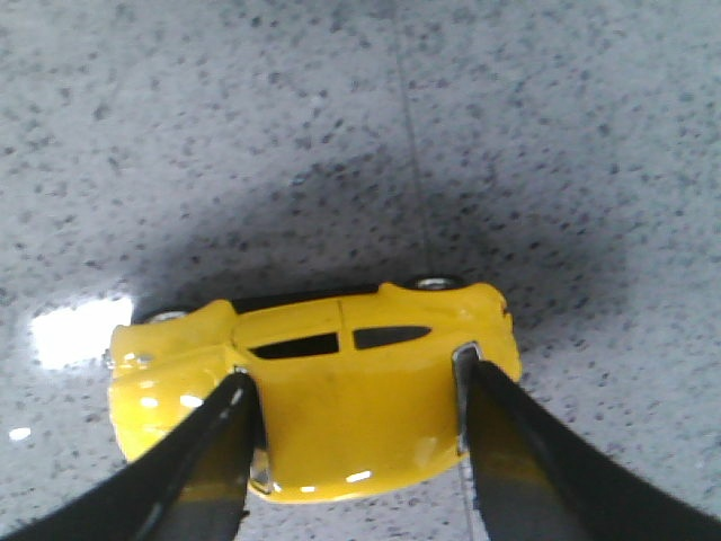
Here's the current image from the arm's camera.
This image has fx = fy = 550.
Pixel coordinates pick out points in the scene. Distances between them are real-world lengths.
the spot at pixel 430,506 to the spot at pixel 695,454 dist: 8.6 cm.
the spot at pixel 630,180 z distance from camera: 15.8 cm.
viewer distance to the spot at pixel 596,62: 15.1 cm.
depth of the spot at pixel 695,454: 17.8 cm.
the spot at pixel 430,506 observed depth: 17.0 cm.
